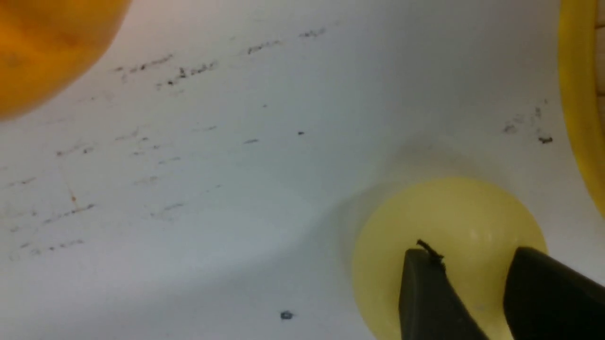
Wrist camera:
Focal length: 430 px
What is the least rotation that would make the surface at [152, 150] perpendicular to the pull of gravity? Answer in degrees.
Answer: 0
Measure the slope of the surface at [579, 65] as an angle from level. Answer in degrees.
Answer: 19
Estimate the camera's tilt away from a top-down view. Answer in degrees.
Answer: 10
